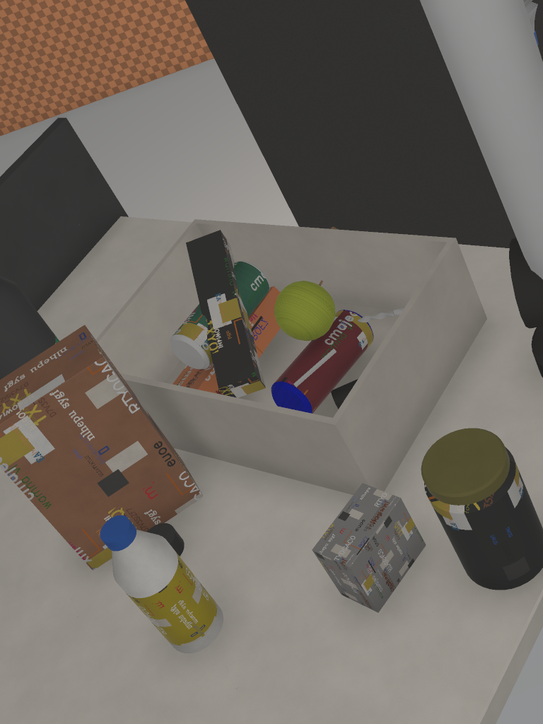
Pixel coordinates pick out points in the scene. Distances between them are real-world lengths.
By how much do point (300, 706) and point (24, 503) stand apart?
0.498m

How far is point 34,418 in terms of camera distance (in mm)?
1056

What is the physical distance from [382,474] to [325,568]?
0.134 meters

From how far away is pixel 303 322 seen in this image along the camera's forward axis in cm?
115.7

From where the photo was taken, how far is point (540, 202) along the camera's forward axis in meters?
0.910

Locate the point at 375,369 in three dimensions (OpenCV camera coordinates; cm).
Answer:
(10.0, 0.7, 105.1)

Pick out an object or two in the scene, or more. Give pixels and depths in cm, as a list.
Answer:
- box (225,316): 120.0 cm

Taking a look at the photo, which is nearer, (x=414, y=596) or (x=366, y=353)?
(x=414, y=596)

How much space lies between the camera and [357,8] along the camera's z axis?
1.589 m

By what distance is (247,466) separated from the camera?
119.8 centimetres

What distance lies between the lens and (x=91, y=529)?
1.153 meters

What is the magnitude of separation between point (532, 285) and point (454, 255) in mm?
144

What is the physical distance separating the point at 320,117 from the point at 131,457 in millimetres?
882

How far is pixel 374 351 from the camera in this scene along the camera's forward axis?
1.241 m

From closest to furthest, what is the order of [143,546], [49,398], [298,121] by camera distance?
[143,546] < [49,398] < [298,121]

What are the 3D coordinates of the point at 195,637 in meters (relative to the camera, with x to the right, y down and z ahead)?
(-0.072, 0.263, 1.035)

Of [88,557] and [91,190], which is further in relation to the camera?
[91,190]

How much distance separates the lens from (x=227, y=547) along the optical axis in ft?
3.697
